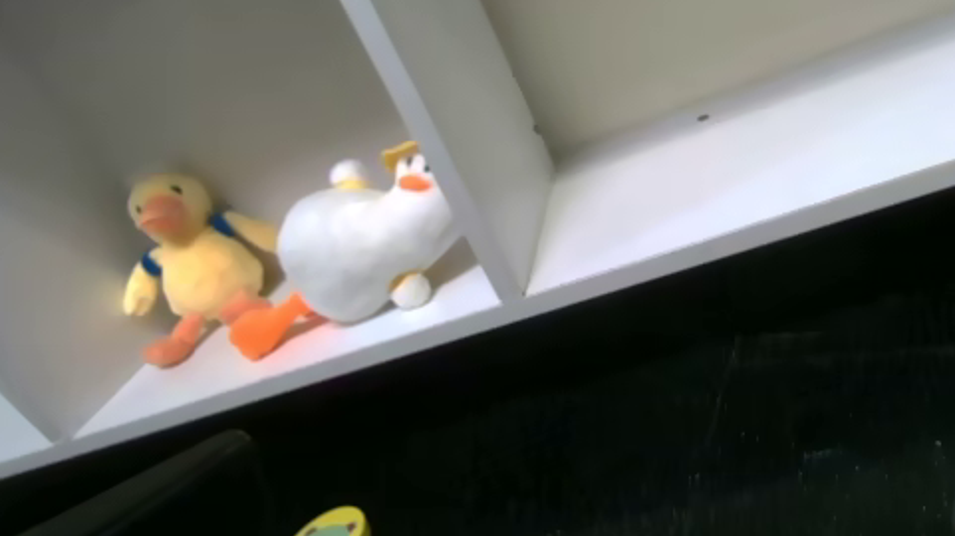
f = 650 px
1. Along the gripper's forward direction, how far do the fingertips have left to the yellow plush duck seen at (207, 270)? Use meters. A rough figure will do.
0.31 m forward.
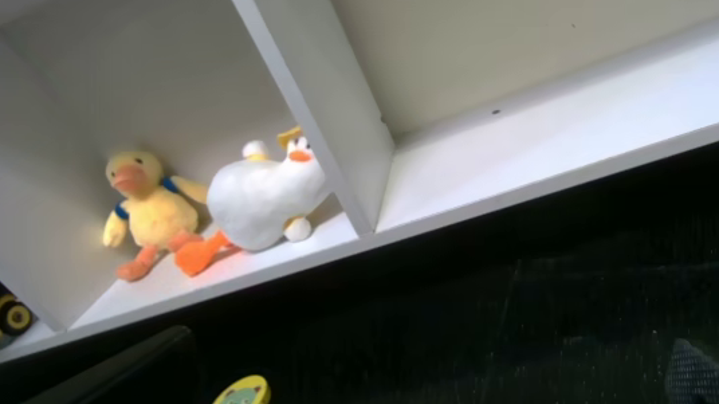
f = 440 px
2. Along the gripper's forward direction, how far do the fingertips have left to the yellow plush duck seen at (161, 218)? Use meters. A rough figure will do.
0.31 m forward.
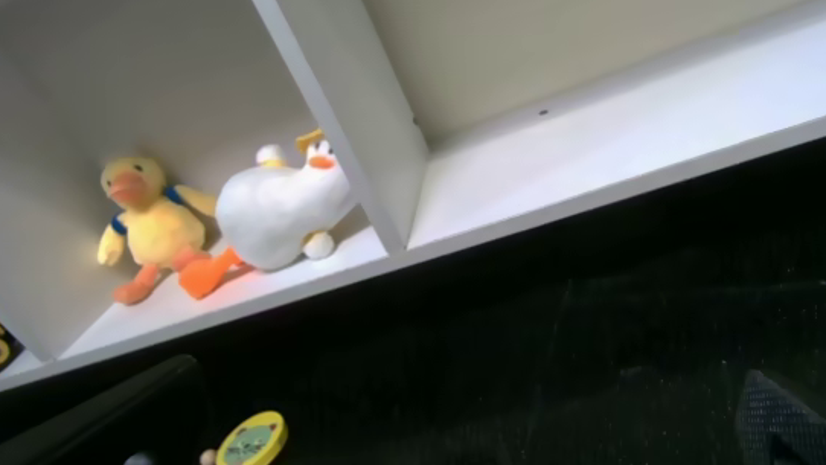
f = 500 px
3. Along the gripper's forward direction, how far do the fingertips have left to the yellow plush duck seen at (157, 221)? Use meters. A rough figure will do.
0.31 m forward.
